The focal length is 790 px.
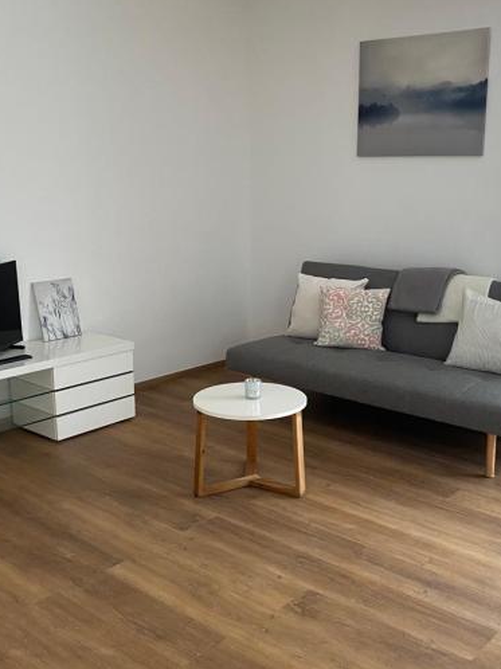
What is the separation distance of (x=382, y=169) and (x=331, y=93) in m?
0.63

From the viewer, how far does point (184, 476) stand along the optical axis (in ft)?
12.4

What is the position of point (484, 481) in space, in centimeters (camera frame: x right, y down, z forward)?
(111, 70, 367)

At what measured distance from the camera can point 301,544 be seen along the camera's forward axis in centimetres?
309

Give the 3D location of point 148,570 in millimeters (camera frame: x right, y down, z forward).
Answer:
(-377, 874, 2912)

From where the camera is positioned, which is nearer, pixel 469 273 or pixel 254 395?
pixel 254 395

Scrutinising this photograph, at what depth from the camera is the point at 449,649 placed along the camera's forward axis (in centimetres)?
240

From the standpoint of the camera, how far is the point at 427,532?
10.4 ft

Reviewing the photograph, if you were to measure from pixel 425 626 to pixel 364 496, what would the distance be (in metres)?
1.03

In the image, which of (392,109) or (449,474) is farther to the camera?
(392,109)

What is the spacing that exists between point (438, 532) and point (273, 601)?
847mm

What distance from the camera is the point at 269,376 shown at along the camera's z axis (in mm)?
4461

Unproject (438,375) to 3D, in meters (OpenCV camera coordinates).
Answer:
(0.95, 0.21, 3.94)

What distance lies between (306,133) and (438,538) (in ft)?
10.1

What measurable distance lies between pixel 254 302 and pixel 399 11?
2228mm

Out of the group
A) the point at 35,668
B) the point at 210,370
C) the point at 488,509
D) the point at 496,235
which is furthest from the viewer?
the point at 210,370

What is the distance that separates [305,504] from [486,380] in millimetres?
1145

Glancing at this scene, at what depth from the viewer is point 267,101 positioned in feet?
17.9

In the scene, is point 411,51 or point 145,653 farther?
point 411,51

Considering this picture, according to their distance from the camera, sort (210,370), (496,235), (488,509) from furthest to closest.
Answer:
(210,370) > (496,235) > (488,509)

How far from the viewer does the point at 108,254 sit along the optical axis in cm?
487

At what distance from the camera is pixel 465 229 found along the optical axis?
455cm

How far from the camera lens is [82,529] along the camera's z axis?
10.7 feet
